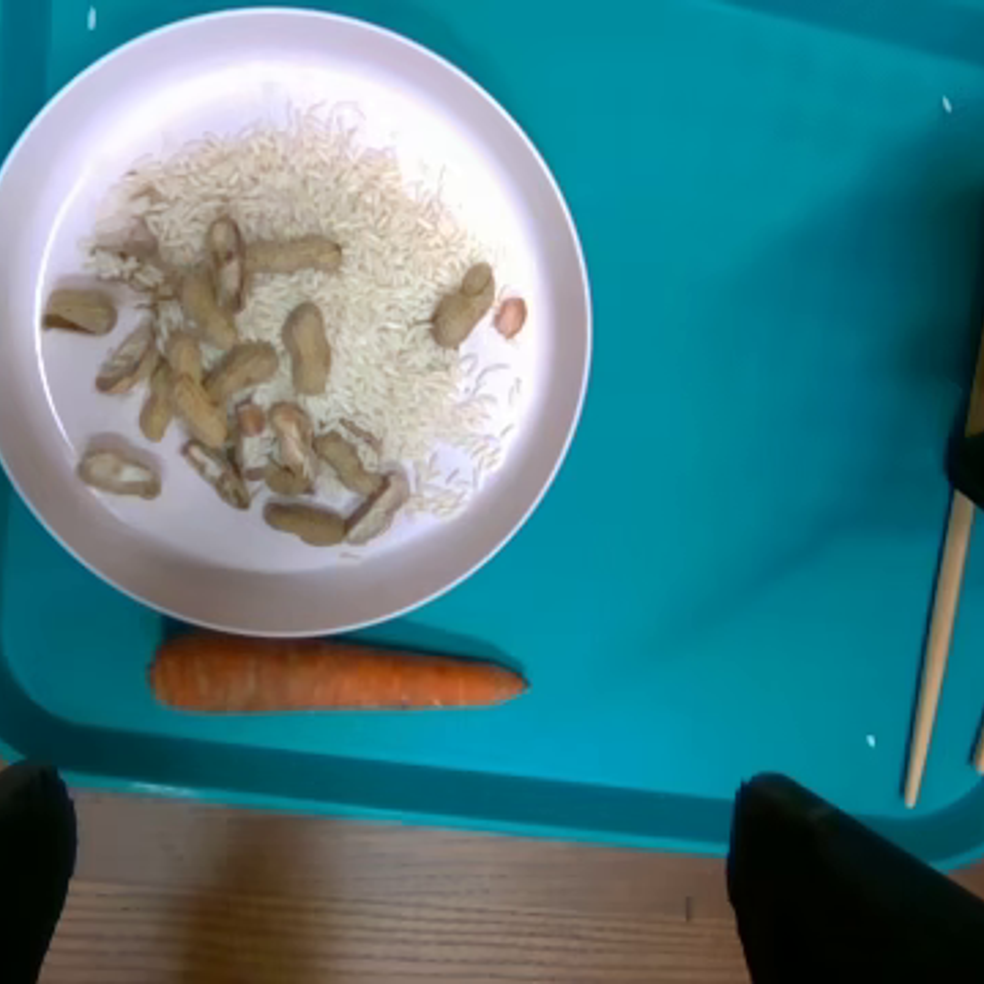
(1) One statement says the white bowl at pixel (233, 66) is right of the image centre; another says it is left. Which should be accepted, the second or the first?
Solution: the second
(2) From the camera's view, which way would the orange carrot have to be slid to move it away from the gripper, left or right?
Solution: left
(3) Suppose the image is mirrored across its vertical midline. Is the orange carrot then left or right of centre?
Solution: right
